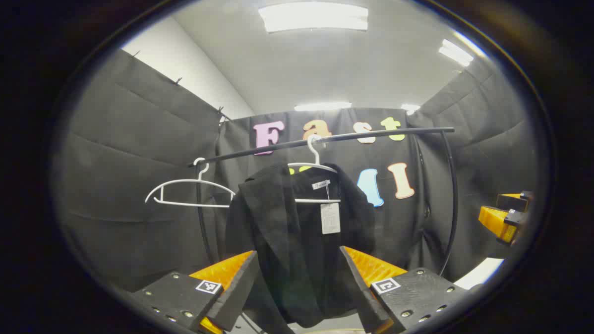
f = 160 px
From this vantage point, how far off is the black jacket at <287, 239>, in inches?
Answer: Its depth is about 10.3 in.
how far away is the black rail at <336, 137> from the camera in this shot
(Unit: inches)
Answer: Close to 16.9 in.
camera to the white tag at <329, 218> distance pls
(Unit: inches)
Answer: Maybe 15.9 in.
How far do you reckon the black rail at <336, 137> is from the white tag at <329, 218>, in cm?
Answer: Roughly 25.6 cm in a straight line.
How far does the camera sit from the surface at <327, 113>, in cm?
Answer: Its depth is about 139.4 cm.
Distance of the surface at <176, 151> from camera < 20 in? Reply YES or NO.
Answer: NO
